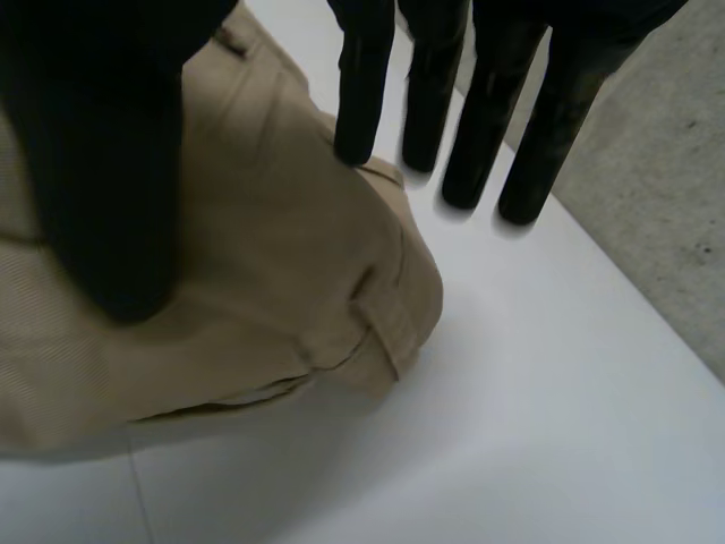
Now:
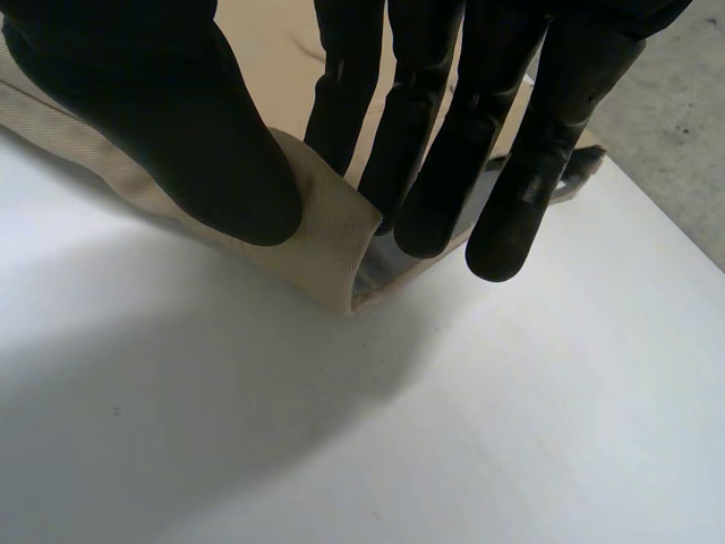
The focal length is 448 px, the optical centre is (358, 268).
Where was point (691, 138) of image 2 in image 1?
[714, 259]
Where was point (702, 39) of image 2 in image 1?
[723, 153]
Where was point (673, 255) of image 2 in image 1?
[690, 397]
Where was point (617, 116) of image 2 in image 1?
[630, 225]
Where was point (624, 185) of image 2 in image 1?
[633, 305]
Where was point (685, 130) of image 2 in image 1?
[707, 249]
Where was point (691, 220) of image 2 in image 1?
[716, 353]
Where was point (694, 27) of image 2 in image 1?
[714, 140]
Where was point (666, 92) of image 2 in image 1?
[684, 205]
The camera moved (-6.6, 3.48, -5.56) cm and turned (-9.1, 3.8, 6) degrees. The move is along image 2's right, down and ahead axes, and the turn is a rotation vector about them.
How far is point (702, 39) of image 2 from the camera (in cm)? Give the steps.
In image 1: (723, 153)
Lens distortion: small
With the camera's turn undone = (723, 153) rotated by (9.1, -3.8, -6) degrees = (679, 44)
Parallax in x = 679 − 702 = -23 px
Pixels from centre = 679 − 358 = 321 px
Depth = (focal length × move right − pixels from centre × move ahead) ÷ parallax = (448 × (-6.6) − 321 × (-5.56)) ÷ (-23) = (-2956.8 − (-1784.76)) ÷ (-23) = -1172.04 ÷ (-23) = 51.0 cm
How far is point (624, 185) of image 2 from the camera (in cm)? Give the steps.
In image 1: (633, 305)
Lens distortion: small
With the camera's turn undone = (633, 305) rotated by (9.1, -3.8, -6) degrees = (593, 207)
Parallax in x = 593 − 624 = -31 px
Pixels from centre = 593 − 358 = 235 px
Depth = (focal length × move right − pixels from centre × move ahead) ÷ parallax = (448 × (-6.6) − 235 × (-5.56)) ÷ (-31) = (-2956.8 − (-1306.6)) ÷ (-31) = -1650.2 ÷ (-31) = 53.2 cm
